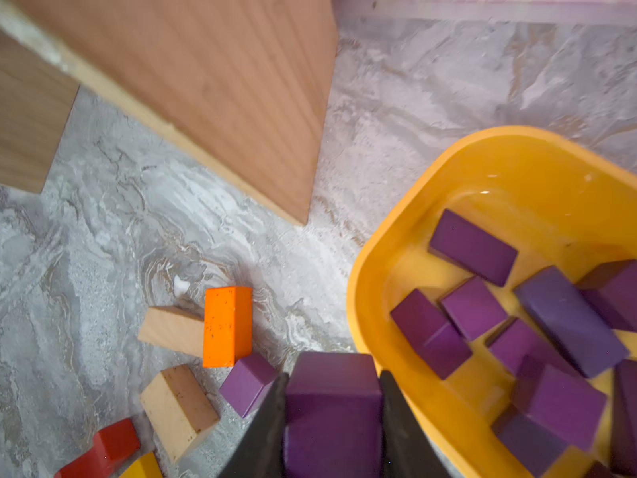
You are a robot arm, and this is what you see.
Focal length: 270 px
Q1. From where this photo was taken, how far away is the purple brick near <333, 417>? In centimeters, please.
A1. It's about 7.4 centimetres away.

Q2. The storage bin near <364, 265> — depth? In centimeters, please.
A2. Roughly 16.6 centimetres.

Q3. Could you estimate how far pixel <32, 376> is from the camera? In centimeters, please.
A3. Its depth is about 31.6 centimetres.

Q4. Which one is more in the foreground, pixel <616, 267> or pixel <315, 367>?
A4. The nearer one is pixel <315, 367>.

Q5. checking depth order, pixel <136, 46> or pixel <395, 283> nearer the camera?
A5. The nearer one is pixel <136, 46>.

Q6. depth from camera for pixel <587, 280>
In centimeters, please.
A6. Around 16.9 centimetres.

